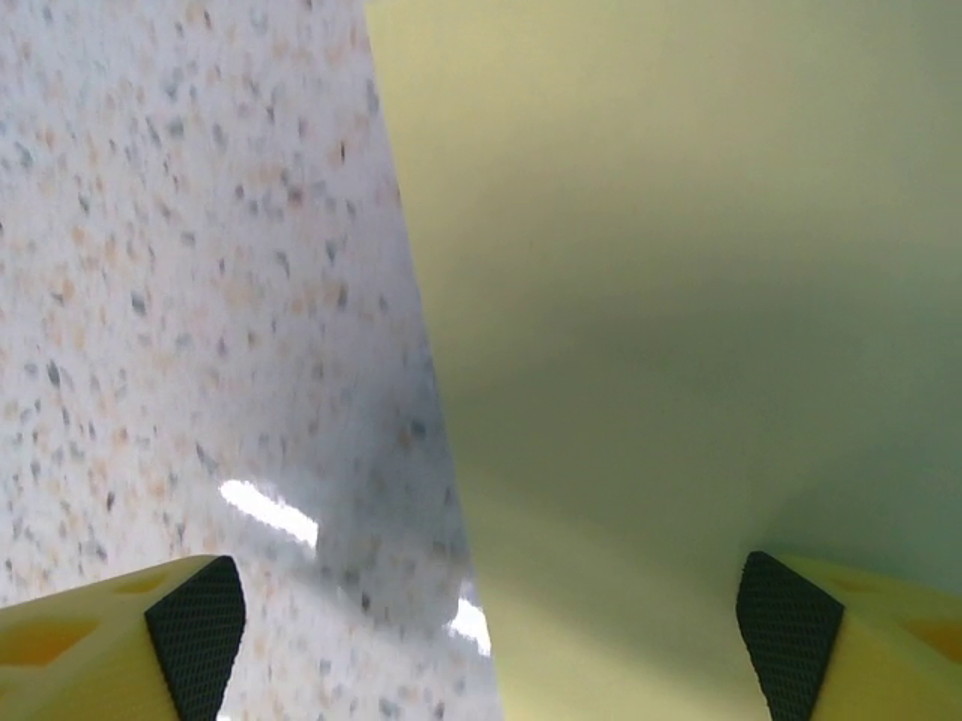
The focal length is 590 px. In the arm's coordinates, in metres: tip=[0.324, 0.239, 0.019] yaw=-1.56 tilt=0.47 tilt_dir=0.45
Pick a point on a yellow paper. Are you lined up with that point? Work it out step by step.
Yellow paper: pixel (683, 209)
Going straight down, the gripper lands at: (505, 559)
Error right in the picture ~ 0.030 m
Error up in the picture ~ 0.060 m
Picture right, in the arm's axes = (cos(yaw), sin(yaw)) = (cos(-1.56), sin(-1.56)) = (0.011, -1.000)
Picture up, in the arm's axes = (-sin(yaw), cos(yaw)) = (1.000, 0.011)
Move = error right * picture right + error up * picture up = 0.030 * (0.011, -1.000) + 0.060 * (1.000, 0.011) = (0.060, -0.029) m
Goal = tip + move = (0.324, 0.239) + (0.060, -0.029) = (0.384, 0.210) m
Distance to move = sqrt(0.060**2 + (-0.029)**2) = 0.067 m
Lined up (within 0.02 m)? 0.067 >= 0.02, so no
